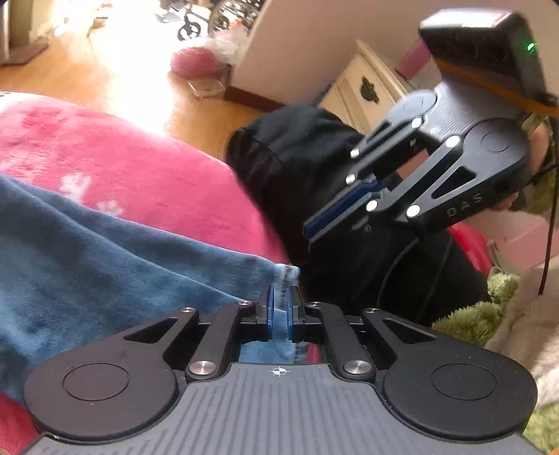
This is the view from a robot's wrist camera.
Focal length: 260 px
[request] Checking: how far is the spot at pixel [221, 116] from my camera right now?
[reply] About 103.4 cm
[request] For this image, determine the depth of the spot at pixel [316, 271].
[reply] About 22.4 cm
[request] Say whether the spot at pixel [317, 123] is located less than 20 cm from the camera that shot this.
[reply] No
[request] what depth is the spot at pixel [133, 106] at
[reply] About 85.5 cm
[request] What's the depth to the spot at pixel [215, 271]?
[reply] About 18.1 cm
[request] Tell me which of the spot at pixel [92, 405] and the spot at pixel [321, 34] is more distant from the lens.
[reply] The spot at pixel [321, 34]
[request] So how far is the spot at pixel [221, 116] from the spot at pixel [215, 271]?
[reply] About 101.7 cm
